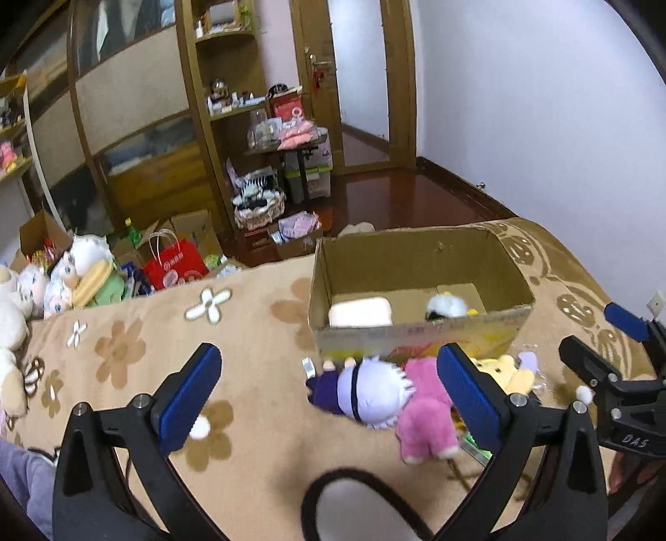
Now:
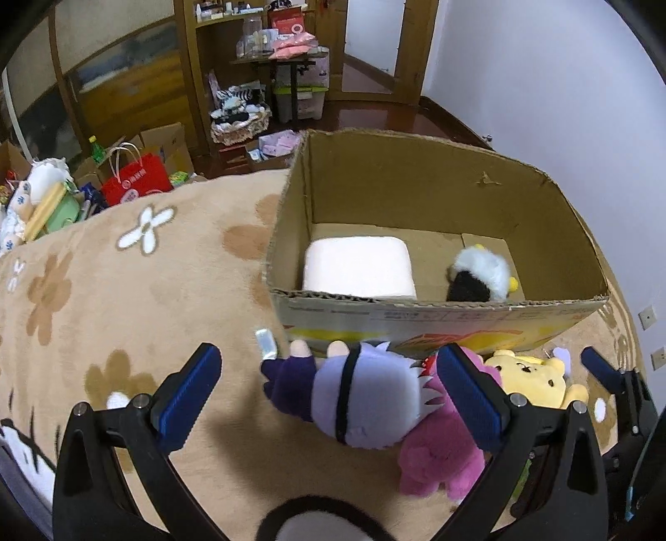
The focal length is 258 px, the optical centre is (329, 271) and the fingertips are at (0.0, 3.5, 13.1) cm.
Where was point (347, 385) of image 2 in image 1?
[356, 380]
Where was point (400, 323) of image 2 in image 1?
[385, 340]
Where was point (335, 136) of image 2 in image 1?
[337, 240]
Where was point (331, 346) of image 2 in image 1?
[346, 361]
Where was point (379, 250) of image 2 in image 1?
[372, 306]
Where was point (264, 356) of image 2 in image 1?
[308, 376]
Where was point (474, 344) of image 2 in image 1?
[434, 352]
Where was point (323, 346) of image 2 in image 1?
[342, 362]
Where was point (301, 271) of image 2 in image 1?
[327, 324]
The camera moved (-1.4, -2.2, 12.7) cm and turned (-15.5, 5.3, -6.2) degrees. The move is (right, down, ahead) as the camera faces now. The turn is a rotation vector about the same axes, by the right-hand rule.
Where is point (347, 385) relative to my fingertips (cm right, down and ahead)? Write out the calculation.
Same point in image 1: (356, 380)
Lens distortion: small
Corrected for the turn = (356, 380) rotated by (15.5, -5.3, 6.2) degrees = (323, 305)
Parallax in y = 305 - 385 = -80 px
Pixels from centre = 305 - 271 = 34 px
Depth = (focal length · move down - pixels from centre · move ahead) / parallax = (258 · (-2.2) - 34 · 12.7) / (-80) = (-567.6 - 431.8) / (-80) = -999.4 / (-80) = 12.5 cm
Right of the camera ≈ 1.0 cm
Down from the camera ≈ 5.9 cm
From the fingertips = (right, down, depth) - fingertips = (1.0, 5.9, 12.5) - (0.0, 3.5, 13.1) = (1.0, 2.4, -0.6) cm
Between the fingers? no
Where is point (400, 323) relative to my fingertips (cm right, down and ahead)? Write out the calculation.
Same point in image 1: (385, 340)
Lens distortion: small
Corrected for the turn = (385, 340) rotated by (15.5, -5.3, 6.2) degrees = (355, 272)
Parallax in y = 272 - 323 = -51 px
Pixels from centre = 272 - 271 = 1 px
Depth = (focal length · move down - pixels from centre · move ahead) / parallax = (258 · (-2.2) - 1 · 12.7) / (-51) = (-567.6 - 12.7) / (-51) = -580.3 / (-51) = 11.4 cm
Right of the camera ≈ 3.3 cm
Down from the camera ≈ 2.4 cm
From the fingertips = (right, down, depth) - fingertips = (3.3, 2.4, 11.4) - (0.0, 3.5, 13.1) = (3.3, -1.1, -1.7) cm
Between the fingers? maybe
